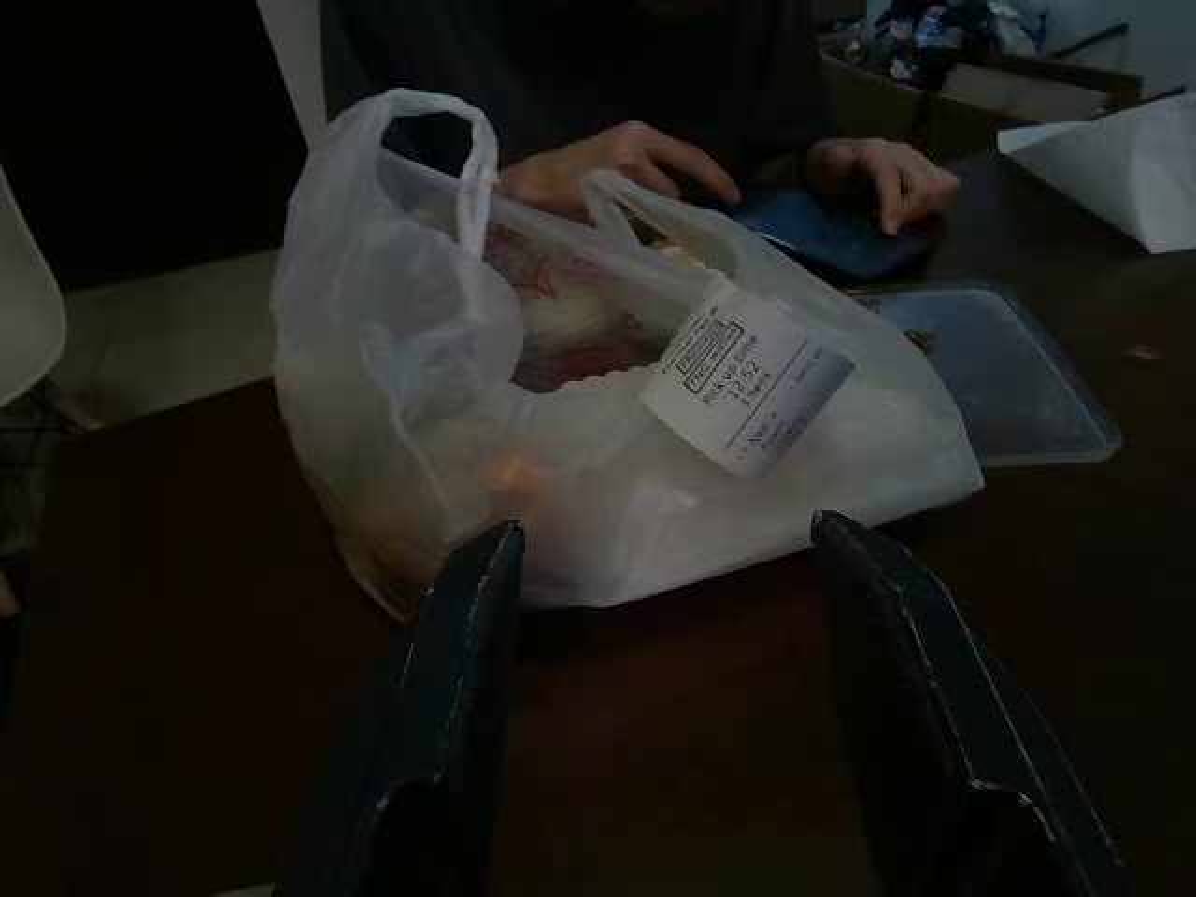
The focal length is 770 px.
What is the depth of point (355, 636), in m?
0.30
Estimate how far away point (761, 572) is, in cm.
30.7
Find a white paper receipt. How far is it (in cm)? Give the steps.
Location: (740, 382)
Edges: (692, 443), (791, 319)
Size in pixels = sqrt((791 - 692)^2 + (443 - 319)^2) = 159 px
Actual size ≈ 5.1 cm
Depth = focal length * actual size / size in pixels = 770 * 5.1 / 159 = 24.7 cm
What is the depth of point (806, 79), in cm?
69.7
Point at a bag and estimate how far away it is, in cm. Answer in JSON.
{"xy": [421, 447], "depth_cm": 25.5}
